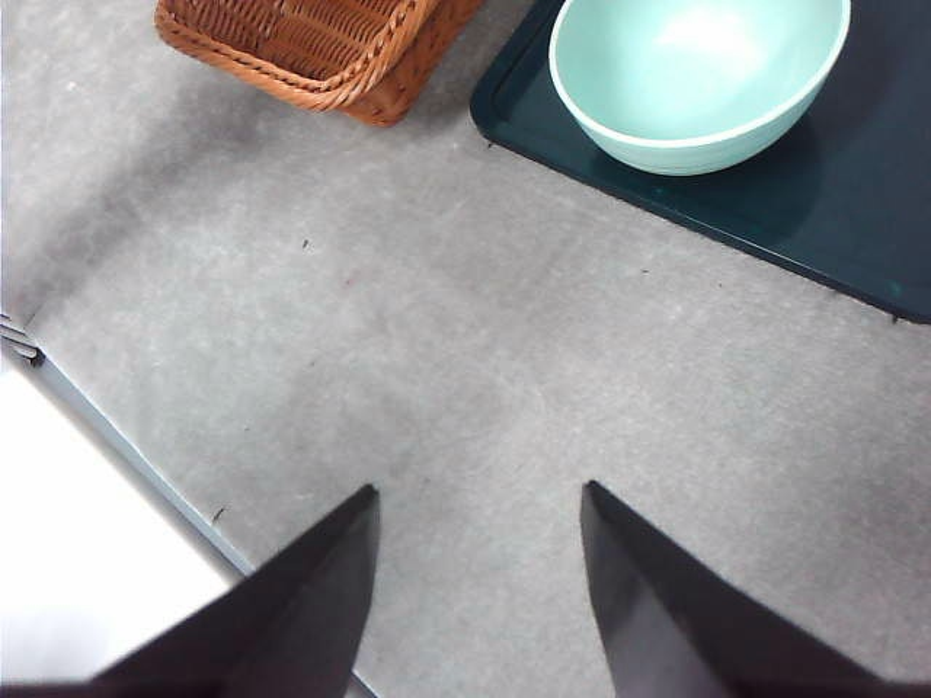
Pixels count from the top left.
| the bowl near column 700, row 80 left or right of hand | right |
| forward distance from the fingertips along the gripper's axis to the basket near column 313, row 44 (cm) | 36.4 |
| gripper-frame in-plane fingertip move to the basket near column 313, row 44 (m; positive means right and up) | [-0.106, +0.101] |
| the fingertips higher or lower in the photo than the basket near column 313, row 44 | lower |
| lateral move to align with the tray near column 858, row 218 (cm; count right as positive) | +16.3 |
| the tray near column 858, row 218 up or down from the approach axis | up |
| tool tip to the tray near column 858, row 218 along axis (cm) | 17.8 |
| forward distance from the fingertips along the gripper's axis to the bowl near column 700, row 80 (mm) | 250 |
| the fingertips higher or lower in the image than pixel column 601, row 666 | higher |
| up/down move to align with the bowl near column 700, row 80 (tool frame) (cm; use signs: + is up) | +7.7 |
